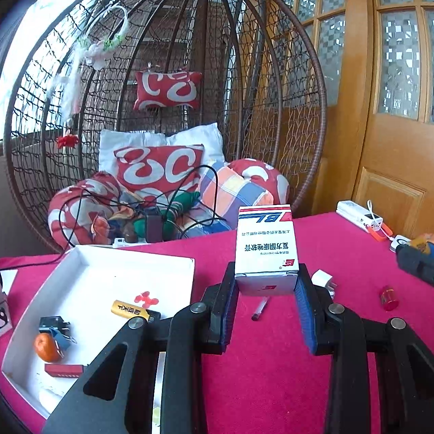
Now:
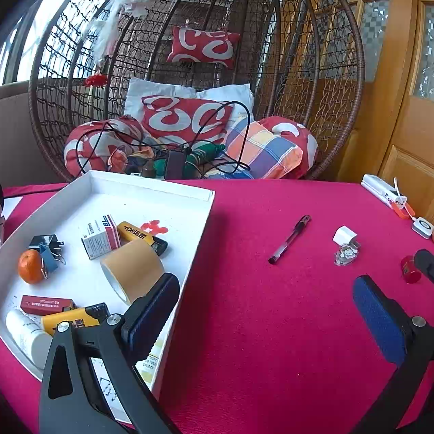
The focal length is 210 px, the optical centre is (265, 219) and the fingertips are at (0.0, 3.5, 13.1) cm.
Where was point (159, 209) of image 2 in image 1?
[147, 278]
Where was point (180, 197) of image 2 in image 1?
[164, 266]
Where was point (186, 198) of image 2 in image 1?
[170, 267]
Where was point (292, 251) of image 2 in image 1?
[272, 304]
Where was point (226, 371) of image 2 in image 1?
[228, 417]
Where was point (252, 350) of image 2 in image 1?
[246, 398]
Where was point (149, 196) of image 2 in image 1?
[137, 266]
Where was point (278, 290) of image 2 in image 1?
[262, 344]
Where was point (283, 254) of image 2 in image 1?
[264, 309]
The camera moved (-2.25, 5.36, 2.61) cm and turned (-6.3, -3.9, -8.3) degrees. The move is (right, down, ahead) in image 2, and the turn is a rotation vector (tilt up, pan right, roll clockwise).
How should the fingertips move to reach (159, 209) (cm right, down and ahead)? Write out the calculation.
Match in image 1: (147, 278)
Lens distortion: too large to triangulate
Estimated depth ≈ 29.4 cm
Right of the camera ≈ -16.3 cm
Down from the camera ≈ -1.5 cm
From the fingertips = (right, down, depth) − fingertips = (-16.3, -1.5, 29.4) − (0.0, 3.5, 13.1) = (-16.3, -5.0, 16.3) cm
Between the fingers? no
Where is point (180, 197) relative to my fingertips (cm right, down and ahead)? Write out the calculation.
Match in image 1: (164, 266)
Lens distortion: too large to triangulate
Estimated depth ≈ 30.0 cm
Right of the camera ≈ -13.0 cm
Down from the camera ≈ -3.4 cm
From the fingertips = (right, down, depth) − fingertips = (-13.0, -3.4, 30.0) − (0.0, 3.5, 13.1) = (-13.0, -6.9, 16.9) cm
Between the fingers? no
